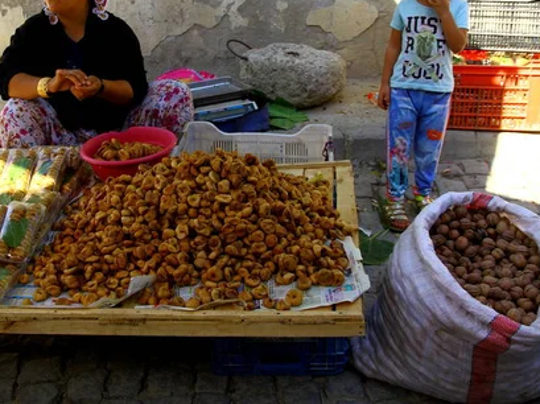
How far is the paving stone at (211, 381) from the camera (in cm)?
265.4
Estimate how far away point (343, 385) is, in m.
2.61
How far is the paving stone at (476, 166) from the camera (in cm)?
467.2
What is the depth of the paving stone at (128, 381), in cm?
269.1
